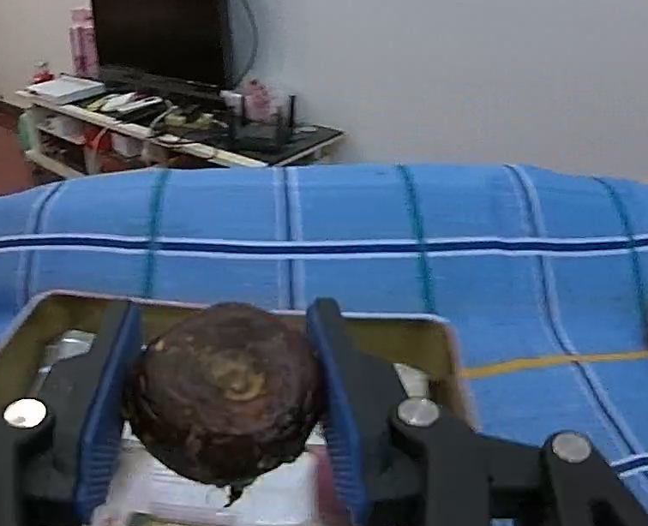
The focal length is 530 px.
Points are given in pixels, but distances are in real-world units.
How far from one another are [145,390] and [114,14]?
2.103m

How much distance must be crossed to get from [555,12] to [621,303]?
1.074m

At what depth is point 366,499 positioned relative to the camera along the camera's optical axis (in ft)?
0.240

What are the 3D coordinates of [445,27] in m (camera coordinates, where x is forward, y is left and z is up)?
(1.282, -0.347, 0.609)

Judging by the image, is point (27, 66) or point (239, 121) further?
point (27, 66)

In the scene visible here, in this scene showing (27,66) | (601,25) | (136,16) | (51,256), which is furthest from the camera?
(27,66)

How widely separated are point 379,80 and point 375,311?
1.307m

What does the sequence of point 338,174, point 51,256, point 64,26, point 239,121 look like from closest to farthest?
point 51,256 → point 338,174 → point 239,121 → point 64,26

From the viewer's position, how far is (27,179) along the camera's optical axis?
7.647ft

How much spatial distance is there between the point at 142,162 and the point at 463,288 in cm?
159.7

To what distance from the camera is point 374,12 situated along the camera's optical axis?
54.12 inches

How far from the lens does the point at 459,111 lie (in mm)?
1372

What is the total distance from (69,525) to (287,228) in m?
0.250

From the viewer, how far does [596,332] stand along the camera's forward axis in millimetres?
296

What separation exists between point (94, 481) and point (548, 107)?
4.502 ft

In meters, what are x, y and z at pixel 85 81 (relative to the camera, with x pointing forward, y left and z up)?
(2.018, 1.032, 0.782)

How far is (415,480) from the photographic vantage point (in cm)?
7.6

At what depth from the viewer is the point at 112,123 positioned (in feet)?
5.421

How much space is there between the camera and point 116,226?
296mm

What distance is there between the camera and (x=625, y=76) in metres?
1.067

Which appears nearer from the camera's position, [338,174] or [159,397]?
[159,397]

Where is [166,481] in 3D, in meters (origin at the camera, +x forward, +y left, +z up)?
(0.207, 0.063, -0.097)

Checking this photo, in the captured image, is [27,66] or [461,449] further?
[27,66]
